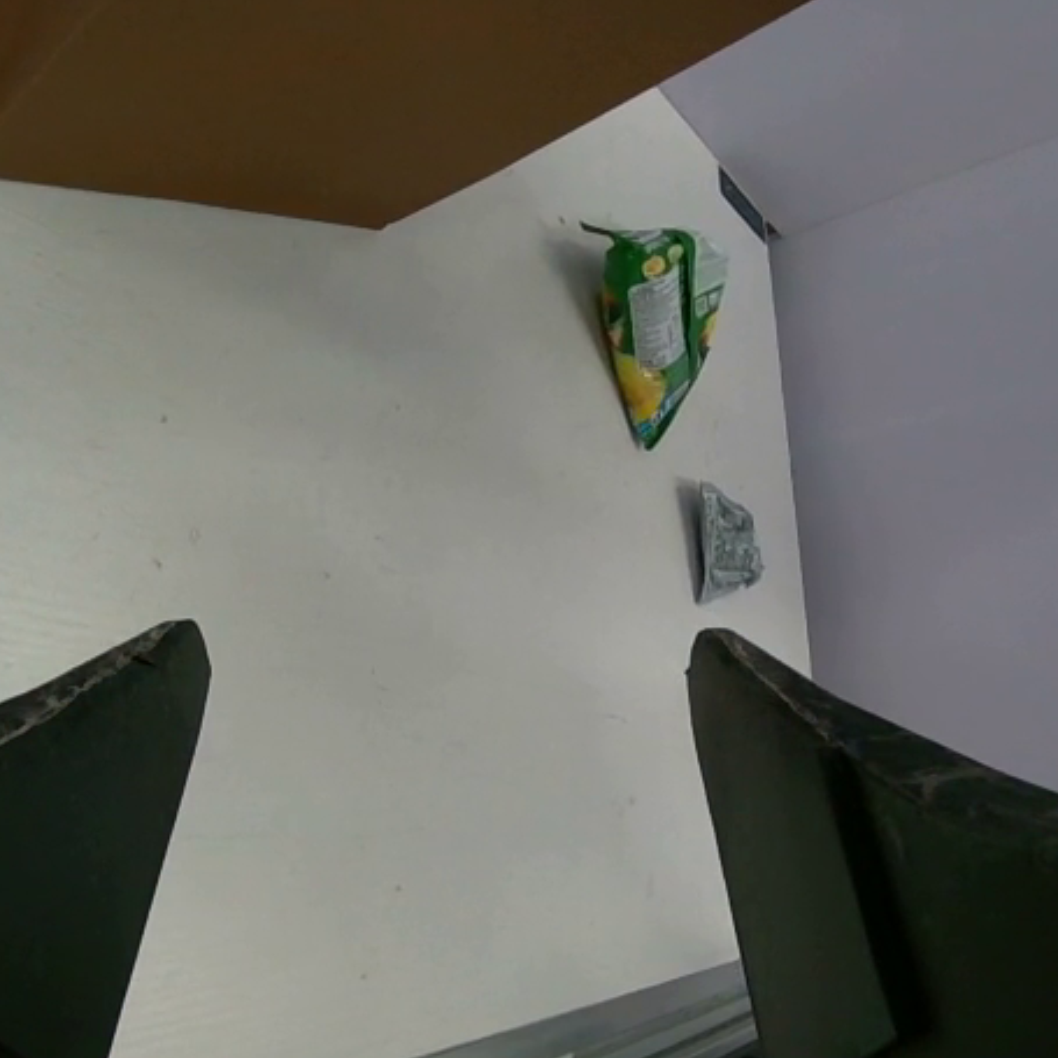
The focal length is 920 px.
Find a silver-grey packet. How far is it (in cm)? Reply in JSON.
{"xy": [726, 542], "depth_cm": 68.8}
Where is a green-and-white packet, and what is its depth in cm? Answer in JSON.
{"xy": [652, 326], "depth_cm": 59.8}
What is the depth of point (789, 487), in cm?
86.7
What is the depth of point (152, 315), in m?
0.347
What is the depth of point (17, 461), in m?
0.297
